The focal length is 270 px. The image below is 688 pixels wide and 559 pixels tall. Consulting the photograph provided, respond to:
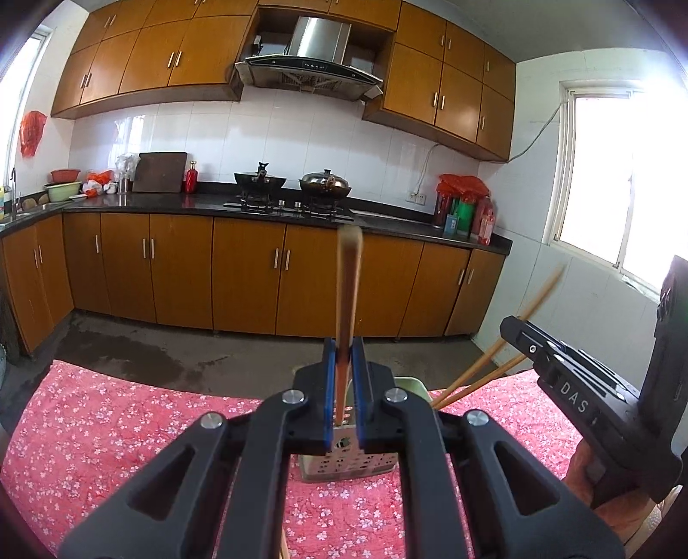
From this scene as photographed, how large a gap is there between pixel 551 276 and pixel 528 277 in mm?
202

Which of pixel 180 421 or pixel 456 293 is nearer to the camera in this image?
pixel 180 421

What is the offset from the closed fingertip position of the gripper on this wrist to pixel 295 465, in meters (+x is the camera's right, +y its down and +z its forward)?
(-0.061, 0.210, 0.153)

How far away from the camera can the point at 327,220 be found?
4.407 feet

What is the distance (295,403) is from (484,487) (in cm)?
5.7

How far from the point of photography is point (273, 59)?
1.022 meters

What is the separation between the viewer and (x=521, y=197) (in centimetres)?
154.2

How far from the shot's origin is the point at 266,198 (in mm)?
1439

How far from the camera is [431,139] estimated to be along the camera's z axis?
1.773 meters

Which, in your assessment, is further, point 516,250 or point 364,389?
point 516,250

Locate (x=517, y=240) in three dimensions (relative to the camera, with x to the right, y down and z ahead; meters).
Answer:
(1.270, -0.297, 1.605)

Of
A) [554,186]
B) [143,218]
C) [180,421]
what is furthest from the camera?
[554,186]

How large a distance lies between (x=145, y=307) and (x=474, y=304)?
222.1cm

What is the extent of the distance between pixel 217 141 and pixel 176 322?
48.50 inches

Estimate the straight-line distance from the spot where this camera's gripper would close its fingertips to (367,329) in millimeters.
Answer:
1563

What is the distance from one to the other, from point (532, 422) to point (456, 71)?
2.019m

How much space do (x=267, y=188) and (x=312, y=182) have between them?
26.3cm

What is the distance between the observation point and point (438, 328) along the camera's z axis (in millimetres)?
1798

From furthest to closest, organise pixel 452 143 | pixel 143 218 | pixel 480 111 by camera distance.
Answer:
pixel 452 143
pixel 480 111
pixel 143 218

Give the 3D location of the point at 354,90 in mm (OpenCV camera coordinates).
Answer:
(81, -1215, 1365)

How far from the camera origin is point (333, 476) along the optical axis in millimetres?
267

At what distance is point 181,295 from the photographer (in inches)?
50.88

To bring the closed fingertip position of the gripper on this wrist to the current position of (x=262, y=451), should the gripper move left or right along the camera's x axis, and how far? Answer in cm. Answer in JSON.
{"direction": "left", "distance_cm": 1.9}

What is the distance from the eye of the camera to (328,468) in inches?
10.09

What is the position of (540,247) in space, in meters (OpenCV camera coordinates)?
(1.326, -0.224, 1.394)

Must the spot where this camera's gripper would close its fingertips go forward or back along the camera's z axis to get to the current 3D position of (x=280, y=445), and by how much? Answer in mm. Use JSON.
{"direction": "back", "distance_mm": 76}

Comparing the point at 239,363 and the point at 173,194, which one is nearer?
the point at 239,363
